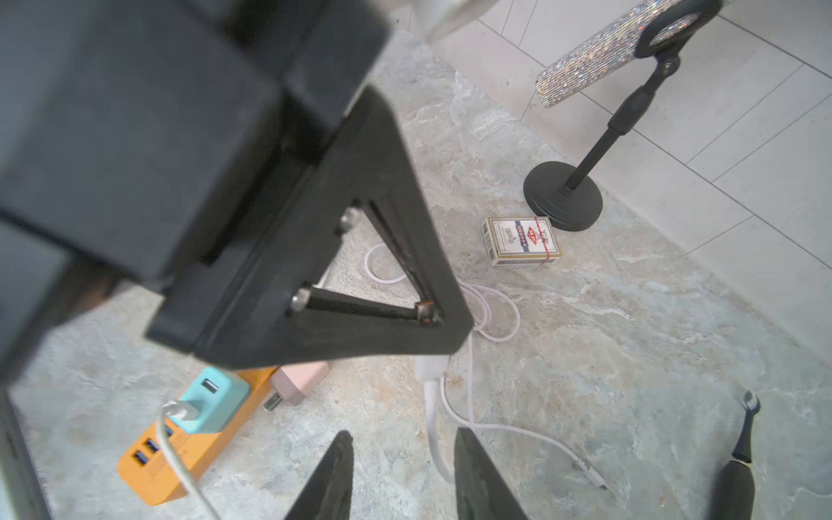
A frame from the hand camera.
(1) How distant is the teal adapter from the gripper fingertips? No need to be exact.
Solution: Roughly 0.18 metres.
(2) How big is the gap between the gripper tips and the power strip? No need to be exact.
Solution: Roughly 0.25 metres.
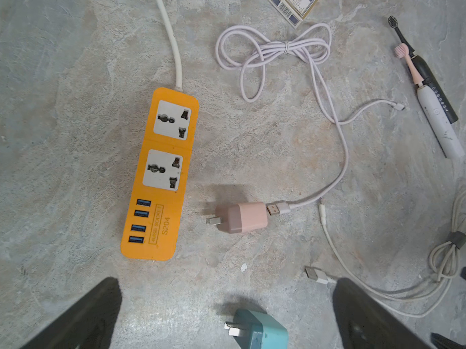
(3) How distant is the teal plug adapter from the gripper fingertips? No need to be exact.
Solution: Roughly 0.16 metres.
